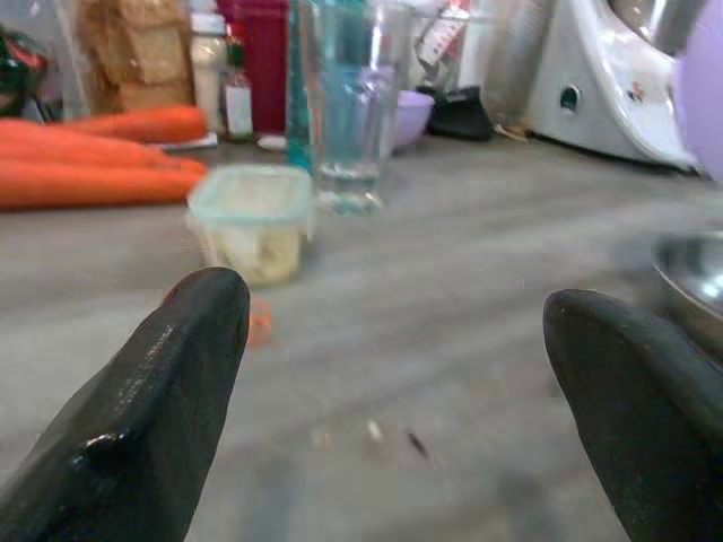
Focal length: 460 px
please estimate depth for the point at <40, 36>
Use a full sentence. Answer: Looking through the camera, the point at <40, 36> is about 47.4 cm away.
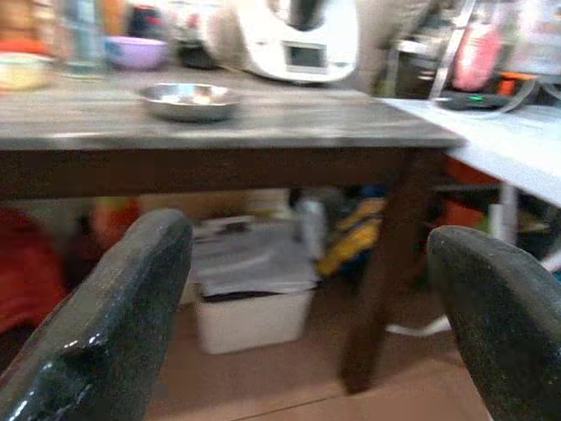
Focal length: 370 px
please estimate depth for the point at <212, 33>
Use a full sentence. Answer: Looking through the camera, the point at <212, 33> is about 99.4 cm away.
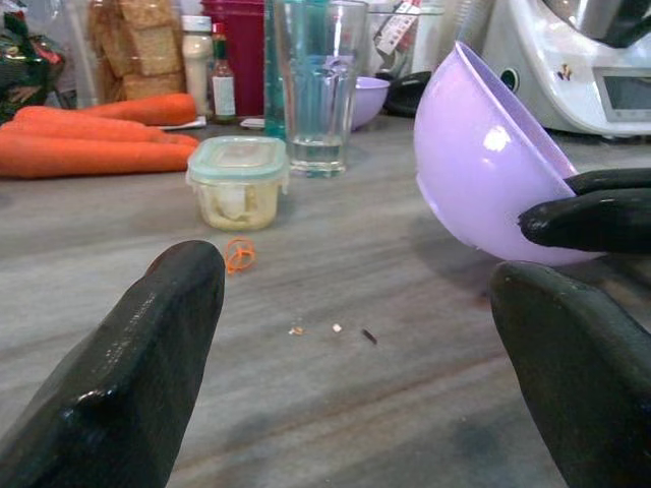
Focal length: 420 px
please estimate depth for the point at <135, 191>
Use a full sentence. Answer: Looking through the camera, the point at <135, 191> is about 34.5 cm away.
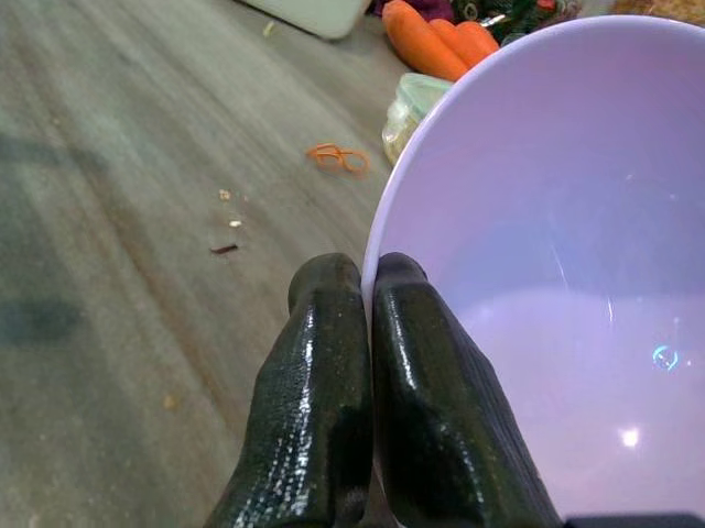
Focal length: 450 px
please estimate depth for the point at <128, 252>
Use a full sentence. Answer: Looking through the camera, the point at <128, 252> is about 15.8 cm away.
